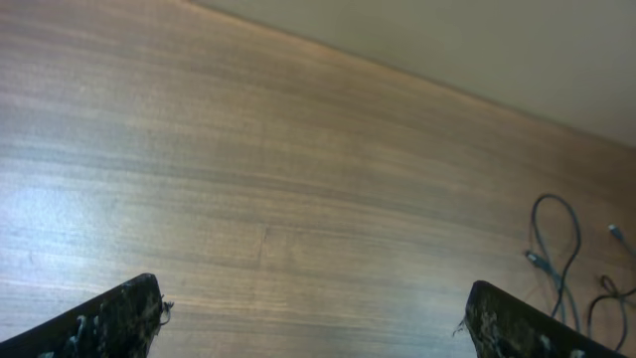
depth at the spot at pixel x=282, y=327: 36 centimetres.
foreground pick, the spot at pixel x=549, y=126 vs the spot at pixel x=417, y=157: The spot at pixel x=417, y=157.
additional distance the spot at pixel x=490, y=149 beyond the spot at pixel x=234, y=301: 18 centimetres.
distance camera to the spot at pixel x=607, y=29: 40 centimetres.
